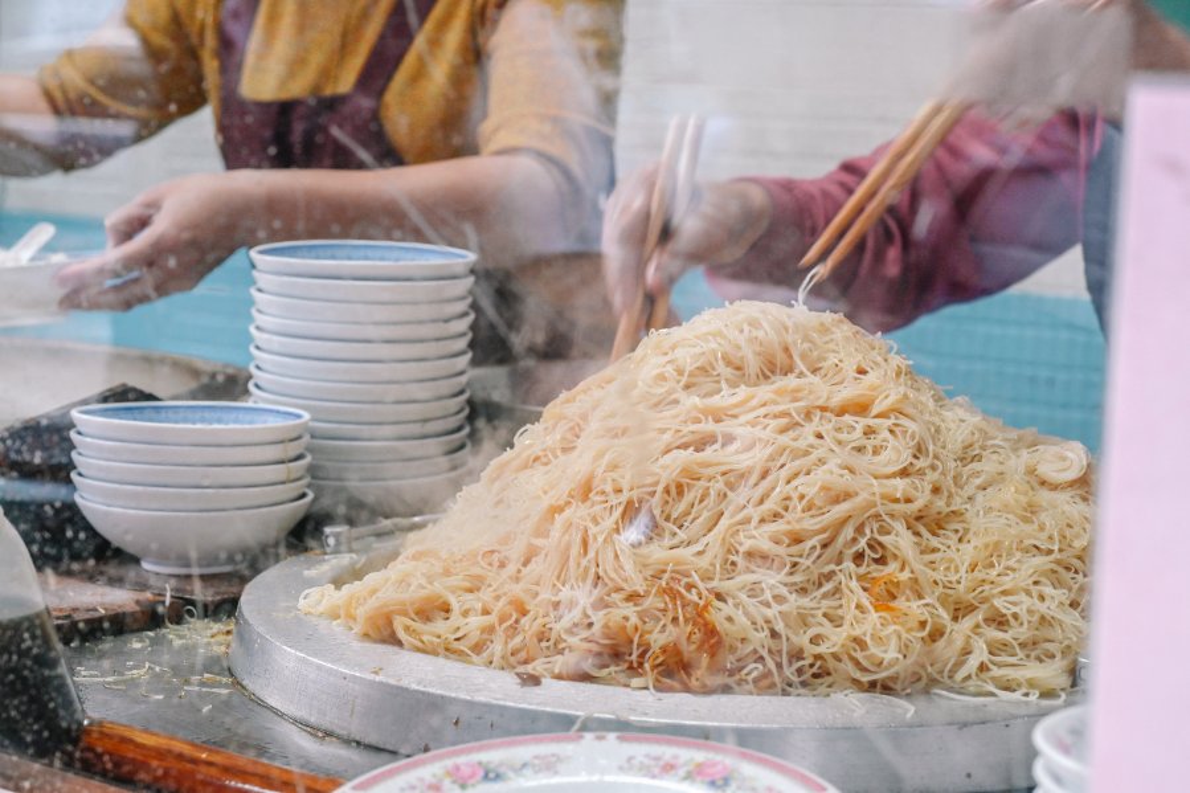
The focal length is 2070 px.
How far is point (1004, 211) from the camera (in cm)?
121.1
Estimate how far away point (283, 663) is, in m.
1.05
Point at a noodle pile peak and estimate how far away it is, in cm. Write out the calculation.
Location: (756, 530)
Opposite edges: (306, 593), (1090, 519)
Apparent size = √((1090 − 306)² + (593 − 519)²) = 787 px
True size ≈ 40.3 cm
Distance from the camera = focal length × true size ÷ apparent size = 2070 × 40.3 ÷ 787 = 106.0 cm
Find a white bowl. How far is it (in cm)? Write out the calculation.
Location: (189, 453)
Opposite edges: (76, 448), (301, 453)
Apparent size = √((301 − 76)² + (453 − 448)²) = 225 px
True size ≈ 13.6 cm
Distance from the camera = focal length × true size ÷ apparent size = 2070 × 13.6 ÷ 225 = 125.1 cm
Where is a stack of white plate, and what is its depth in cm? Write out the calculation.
Location: (368, 366)
Opposite edges: (326, 241), (418, 511)
Apparent size = √((418 − 326)² + (511 − 241)²) = 285 px
True size ≈ 18.1 cm
Distance from the camera = focal length × true size ÷ apparent size = 2070 × 18.1 ÷ 285 = 131.5 cm
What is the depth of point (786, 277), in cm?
113.7
